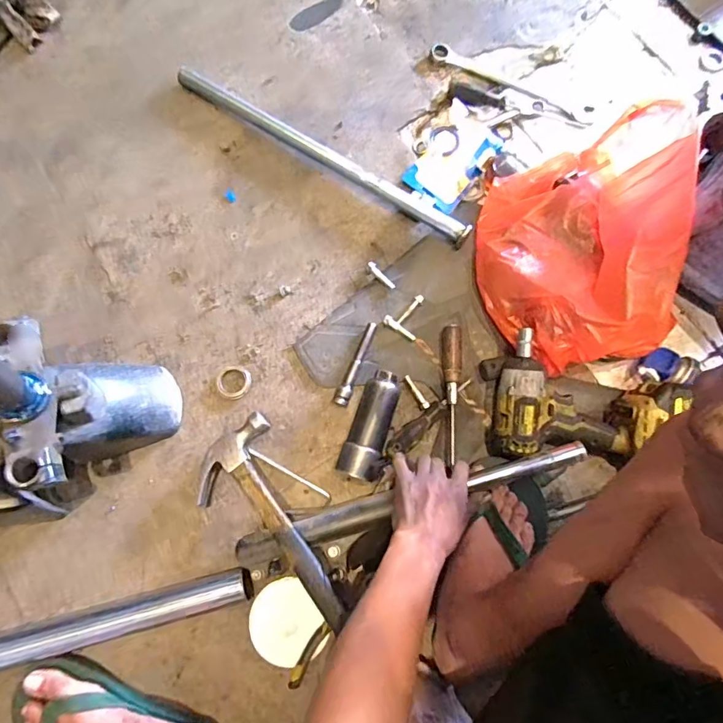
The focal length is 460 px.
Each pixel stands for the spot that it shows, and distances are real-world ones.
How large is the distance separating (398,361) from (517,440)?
0.194 meters

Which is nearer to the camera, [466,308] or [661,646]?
[661,646]

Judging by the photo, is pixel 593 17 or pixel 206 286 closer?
pixel 206 286

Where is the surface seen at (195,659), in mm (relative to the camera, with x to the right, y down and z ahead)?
(-208, 373, 579)

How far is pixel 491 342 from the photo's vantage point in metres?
0.679

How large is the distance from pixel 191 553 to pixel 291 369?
0.278 meters

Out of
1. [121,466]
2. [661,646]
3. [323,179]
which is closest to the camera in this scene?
[661,646]

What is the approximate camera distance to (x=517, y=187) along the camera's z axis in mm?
697

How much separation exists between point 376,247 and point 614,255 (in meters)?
0.329

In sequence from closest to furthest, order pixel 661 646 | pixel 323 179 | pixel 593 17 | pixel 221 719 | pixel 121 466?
pixel 661 646 → pixel 221 719 → pixel 121 466 → pixel 323 179 → pixel 593 17

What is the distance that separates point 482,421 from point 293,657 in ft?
1.273

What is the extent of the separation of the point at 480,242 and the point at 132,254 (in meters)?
0.530

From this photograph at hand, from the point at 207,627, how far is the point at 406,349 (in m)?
0.449

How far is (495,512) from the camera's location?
1.868 feet

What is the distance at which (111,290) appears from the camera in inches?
27.37

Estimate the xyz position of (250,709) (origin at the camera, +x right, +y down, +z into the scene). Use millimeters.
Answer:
(-137, 428, 569)

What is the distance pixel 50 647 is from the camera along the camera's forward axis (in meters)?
0.581

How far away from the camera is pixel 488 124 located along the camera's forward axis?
790 mm

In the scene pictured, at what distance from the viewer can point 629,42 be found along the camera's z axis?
0.837 metres

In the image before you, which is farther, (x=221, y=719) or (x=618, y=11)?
(x=618, y=11)

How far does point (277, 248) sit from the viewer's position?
2.355ft

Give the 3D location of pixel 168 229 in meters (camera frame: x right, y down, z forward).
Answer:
(-0.301, -0.206, 0.721)

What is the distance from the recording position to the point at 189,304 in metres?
0.692
